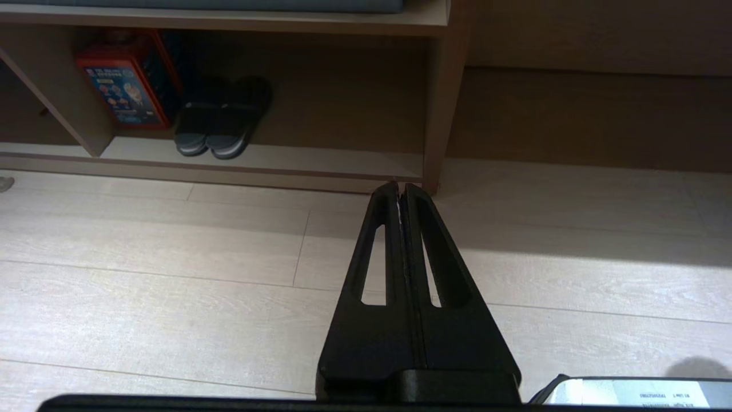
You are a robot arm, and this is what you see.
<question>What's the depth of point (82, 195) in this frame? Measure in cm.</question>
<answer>Looks like 92.8 centimetres.</answer>
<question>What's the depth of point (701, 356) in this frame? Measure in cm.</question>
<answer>Looks like 68.2 centimetres.</answer>
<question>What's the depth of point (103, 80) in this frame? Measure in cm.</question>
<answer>Looks like 83.9 centimetres.</answer>
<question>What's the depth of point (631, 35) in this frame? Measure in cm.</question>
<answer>Looks like 103.6 centimetres.</answer>
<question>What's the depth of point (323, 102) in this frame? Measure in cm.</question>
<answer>Looks like 99.3 centimetres.</answer>
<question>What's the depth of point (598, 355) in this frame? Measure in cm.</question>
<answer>Looks like 68.8 centimetres.</answer>
